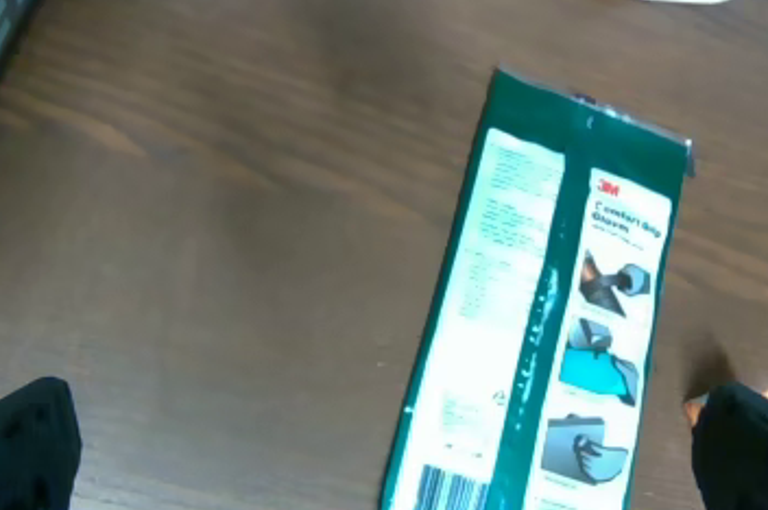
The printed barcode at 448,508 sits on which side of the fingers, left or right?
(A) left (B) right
(B)
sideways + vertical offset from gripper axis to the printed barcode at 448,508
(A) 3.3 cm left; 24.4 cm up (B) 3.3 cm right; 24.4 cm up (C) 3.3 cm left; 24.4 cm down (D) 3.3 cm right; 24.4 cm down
(D)
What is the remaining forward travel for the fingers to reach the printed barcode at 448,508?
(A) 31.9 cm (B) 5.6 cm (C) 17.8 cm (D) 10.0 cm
(C)
